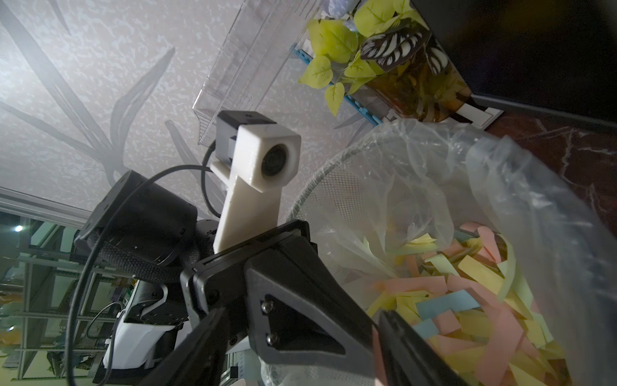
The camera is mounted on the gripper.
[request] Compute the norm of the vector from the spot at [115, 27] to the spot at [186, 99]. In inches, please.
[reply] Straight line: 5.3 in.
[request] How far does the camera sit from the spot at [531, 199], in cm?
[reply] Maybe 9.8 cm.
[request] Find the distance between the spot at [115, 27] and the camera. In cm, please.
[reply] The depth is 35.4 cm.
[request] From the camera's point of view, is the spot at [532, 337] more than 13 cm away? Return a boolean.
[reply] true
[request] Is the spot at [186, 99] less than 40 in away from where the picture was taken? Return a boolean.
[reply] true
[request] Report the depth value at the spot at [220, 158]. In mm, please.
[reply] About 129 mm.
